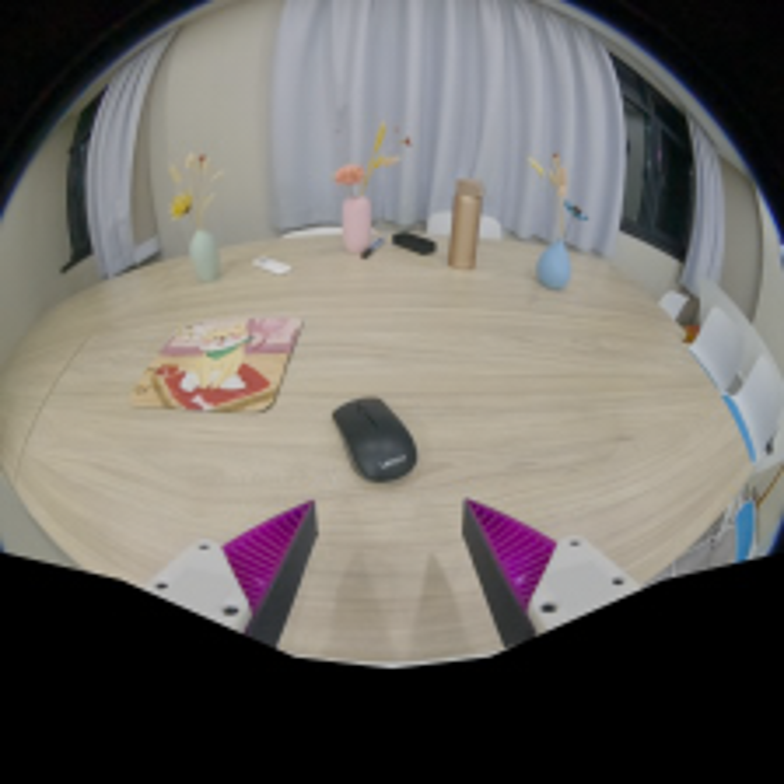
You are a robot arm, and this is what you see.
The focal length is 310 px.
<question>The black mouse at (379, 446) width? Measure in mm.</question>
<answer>52 mm</answer>
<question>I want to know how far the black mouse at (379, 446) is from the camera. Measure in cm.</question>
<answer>27.2 cm</answer>
